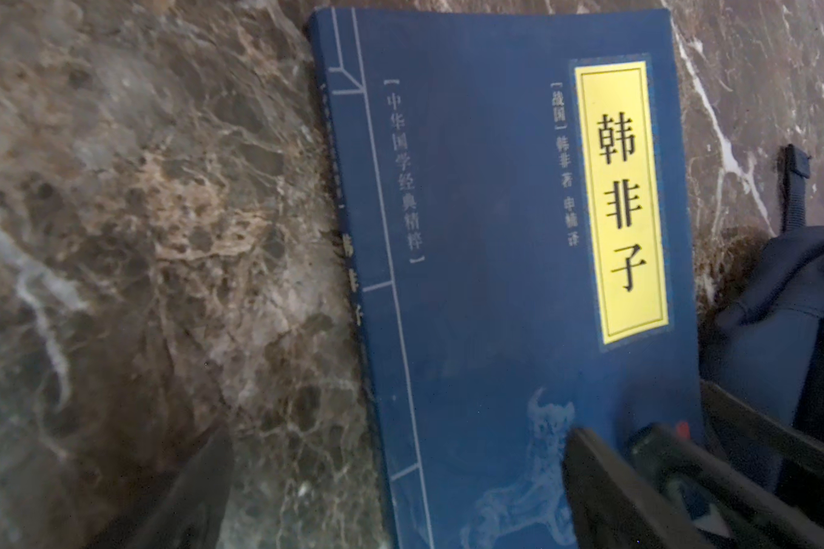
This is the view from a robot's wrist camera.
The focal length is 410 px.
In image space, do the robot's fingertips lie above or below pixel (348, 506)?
In the image, the robot's fingertips are above pixel (348, 506).
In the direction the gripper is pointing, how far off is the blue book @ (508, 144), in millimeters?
64 mm along the approach axis.
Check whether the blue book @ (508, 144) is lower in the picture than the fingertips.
No.
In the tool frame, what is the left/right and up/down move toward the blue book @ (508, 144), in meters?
It's 0.038 m to the right and 0.049 m up in the gripper's frame.
